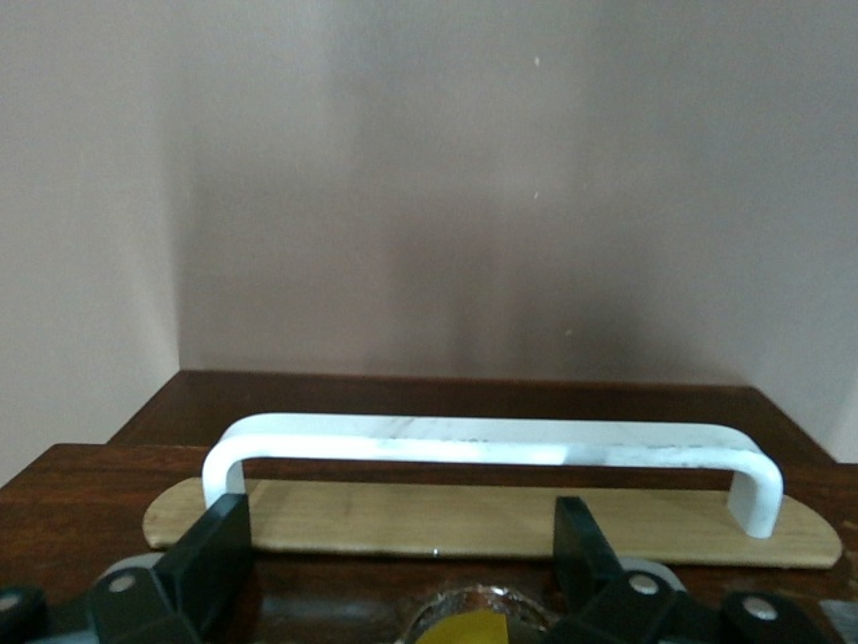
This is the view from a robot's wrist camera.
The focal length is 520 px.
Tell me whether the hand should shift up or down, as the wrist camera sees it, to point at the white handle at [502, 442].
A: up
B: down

A: up

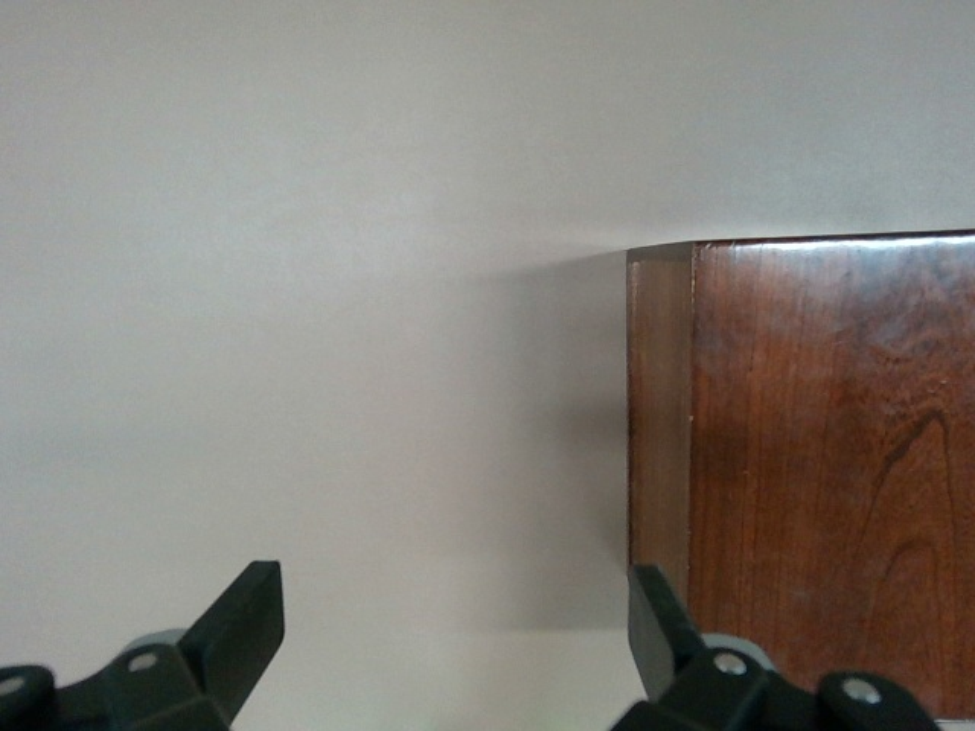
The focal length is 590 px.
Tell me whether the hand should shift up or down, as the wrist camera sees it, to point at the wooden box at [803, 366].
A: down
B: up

B: up

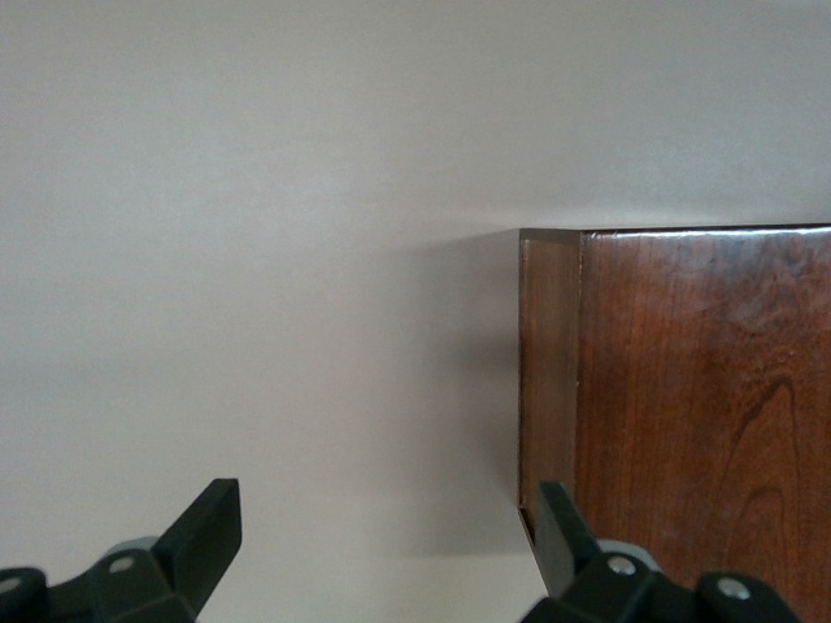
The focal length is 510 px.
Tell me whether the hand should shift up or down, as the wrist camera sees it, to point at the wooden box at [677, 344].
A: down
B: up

B: up

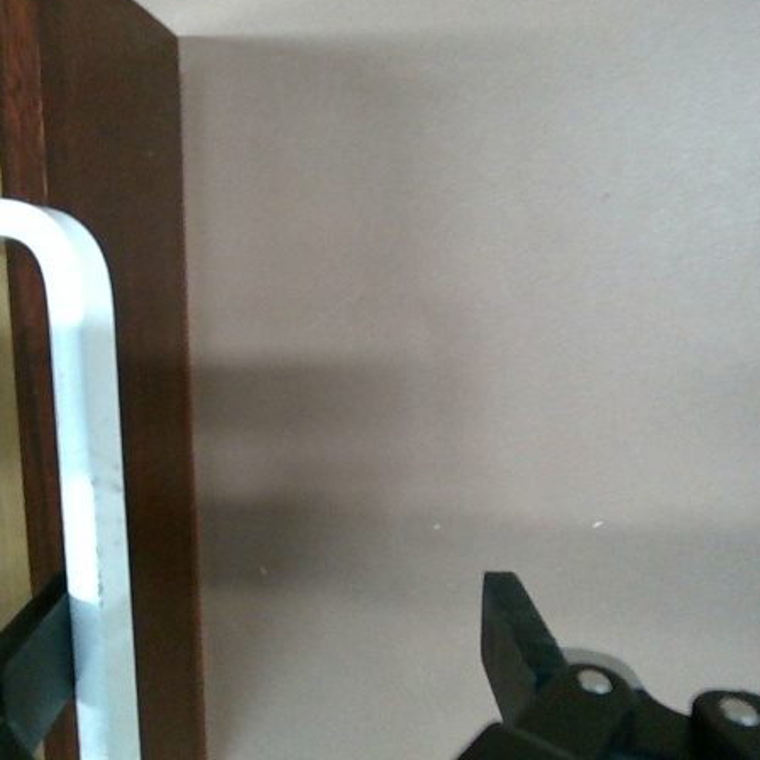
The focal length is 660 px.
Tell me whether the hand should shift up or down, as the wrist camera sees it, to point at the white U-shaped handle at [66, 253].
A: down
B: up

B: up

